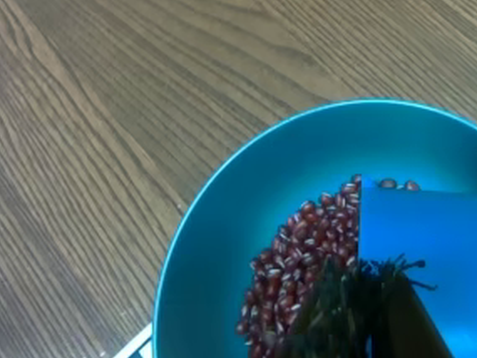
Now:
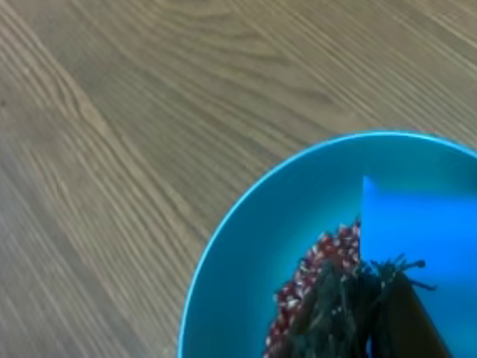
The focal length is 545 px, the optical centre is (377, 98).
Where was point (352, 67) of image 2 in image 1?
[337, 28]
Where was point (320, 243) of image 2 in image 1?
[302, 211]
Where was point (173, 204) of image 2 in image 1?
[136, 159]
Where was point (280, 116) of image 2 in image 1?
[257, 73]
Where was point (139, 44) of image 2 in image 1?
out of view
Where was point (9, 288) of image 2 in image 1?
out of view
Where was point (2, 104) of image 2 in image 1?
out of view
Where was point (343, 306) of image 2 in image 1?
on the gripper
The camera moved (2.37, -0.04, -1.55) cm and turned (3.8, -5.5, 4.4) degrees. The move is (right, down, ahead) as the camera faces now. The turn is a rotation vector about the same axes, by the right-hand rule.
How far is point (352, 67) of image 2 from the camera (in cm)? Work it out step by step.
Same point in image 1: (337, 28)
Lens distortion: small
With the camera's turn undone = (337, 28) rotated by (-3.8, 5.5, -4.4) degrees = (386, 66)
Disparity in x = 386 - 352 = 34 px
Pixels from centre = 386 - 377 = 9 px
Depth = (focal length × move right - pixels from centre × move ahead) / disparity = (545 × 2.37 - 9 × (-1.55)) / 34 = (1291.65 - (-13.95)) / 34 = 1305.6 / 34 = 38.4 cm
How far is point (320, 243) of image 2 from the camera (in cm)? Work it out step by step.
Same point in image 1: (302, 211)
Lens distortion: small
With the camera's turn undone = (302, 211) rotated by (-3.8, 5.5, -4.4) degrees = (364, 252)
Disparity in x = 364 - 320 = 44 px
Pixels from centre = 364 - 377 = -13 px
Depth = (focal length × move right - pixels from centre × move ahead) / disparity = (545 × 2.37 - (-13) × (-1.55)) / 44 = (1291.65 - 20.15) / 44 = 1271.5 / 44 = 28.9 cm
